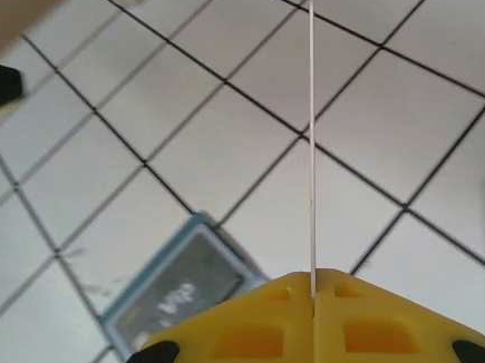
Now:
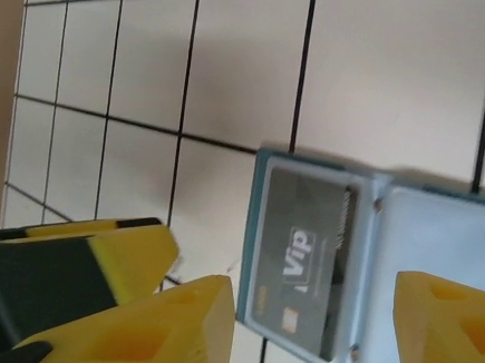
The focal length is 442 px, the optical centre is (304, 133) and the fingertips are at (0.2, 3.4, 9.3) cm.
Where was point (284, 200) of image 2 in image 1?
[192, 258]
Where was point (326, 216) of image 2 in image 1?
[214, 285]
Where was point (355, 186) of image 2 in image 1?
[244, 277]
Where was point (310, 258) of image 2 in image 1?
[185, 307]
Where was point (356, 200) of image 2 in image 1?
[239, 286]
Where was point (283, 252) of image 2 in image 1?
[167, 291]
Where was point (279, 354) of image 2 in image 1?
out of view
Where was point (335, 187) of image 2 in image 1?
[231, 270]
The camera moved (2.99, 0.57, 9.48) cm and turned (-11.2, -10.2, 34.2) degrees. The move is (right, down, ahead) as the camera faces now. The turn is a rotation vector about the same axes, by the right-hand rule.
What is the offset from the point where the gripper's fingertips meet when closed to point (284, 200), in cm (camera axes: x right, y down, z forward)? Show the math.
Same point in image 1: (192, 258)
Lens distortion: small
Corrected for the turn = (192, 258) rotated by (11.2, 10.2, -34.2) degrees = (331, 188)
Shift in x = 331 - 284 = 47 px
Pixels from centre = 331 - 304 = 27 px
Depth = (focal length * move right - pixels from centre * move ahead) / shift = (442 * 2.99 - 27 * 9.48) / 47 = (1321.58 - 255.96) / 47 = 1065.62 / 47 = 22.7 cm
Right of the camera = (x - centre x) * depth / focal length = (284 - 304) * 22.7 / 442 = -1.0 cm
Down from the camera = (y - centre y) * depth / focal length = (200 - 133) * 22.7 / 442 = 3.4 cm
Offset = (right, down, depth) - fingertips = (-1.0, 3.4, 22.7) - (0.2, 3.4, 9.3) = (-1.2, 0.0, 13.4) cm
Would closing now pinch that exact spot? no
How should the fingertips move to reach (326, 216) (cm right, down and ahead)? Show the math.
Same point in image 1: (214, 285)
Lens distortion: small
Corrected for the turn = (214, 285) rotated by (11.2, 10.2, -34.2) degrees = (363, 198)
Shift in x = 363 - 326 = 37 px
Pixels from centre = 363 - 304 = 59 px
Depth = (focal length * move right - pixels from centre * move ahead) / shift = (442 * 2.99 - 59 * 9.48) / 37 = (1321.58 - 559.32) / 37 = 762.26 / 37 = 20.6 cm
Right of the camera = (x - centre x) * depth / focal length = (326 - 304) * 20.6 / 442 = 1.0 cm
Down from the camera = (y - centre y) * depth / focal length = (216 - 133) * 20.6 / 442 = 3.9 cm
Offset = (right, down, depth) - fingertips = (1.0, 3.9, 20.6) - (0.2, 3.4, 9.3) = (0.8, 0.5, 11.3) cm
Would closing now pinch that exact spot? no
